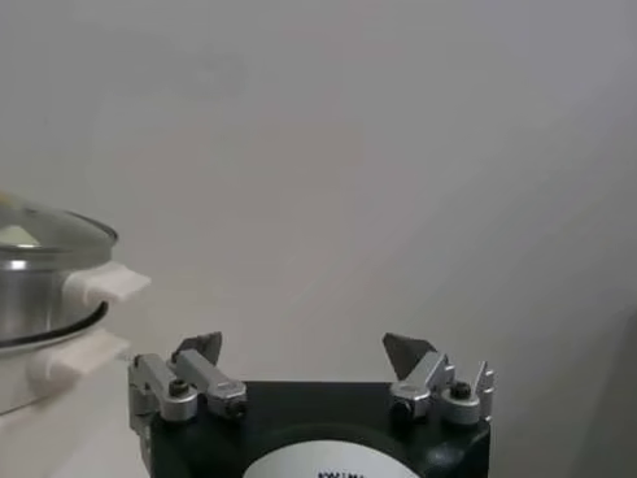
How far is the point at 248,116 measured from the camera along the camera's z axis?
0.615 meters

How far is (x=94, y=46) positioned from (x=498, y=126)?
0.599m

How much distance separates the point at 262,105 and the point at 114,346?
395 millimetres

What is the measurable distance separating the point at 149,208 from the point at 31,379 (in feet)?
1.185

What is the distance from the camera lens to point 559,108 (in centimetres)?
61.2

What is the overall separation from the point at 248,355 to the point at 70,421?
296 mm

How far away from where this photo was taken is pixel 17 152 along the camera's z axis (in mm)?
611

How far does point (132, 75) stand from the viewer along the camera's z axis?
609 mm

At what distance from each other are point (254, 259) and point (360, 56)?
1.075 ft

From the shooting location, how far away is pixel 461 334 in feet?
2.107

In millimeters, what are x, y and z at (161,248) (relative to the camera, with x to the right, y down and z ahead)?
(-239, 15, 626)

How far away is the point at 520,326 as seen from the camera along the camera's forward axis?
64.1 cm

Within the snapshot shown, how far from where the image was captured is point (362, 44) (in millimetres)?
607

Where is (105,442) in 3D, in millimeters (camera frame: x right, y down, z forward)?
(-228, 218, 435)

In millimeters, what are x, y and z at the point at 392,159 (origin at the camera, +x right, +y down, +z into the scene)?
(104, -114, 619)

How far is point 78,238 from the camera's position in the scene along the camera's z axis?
0.342 metres

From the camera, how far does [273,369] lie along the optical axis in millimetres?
643

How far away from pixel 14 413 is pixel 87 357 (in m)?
0.062
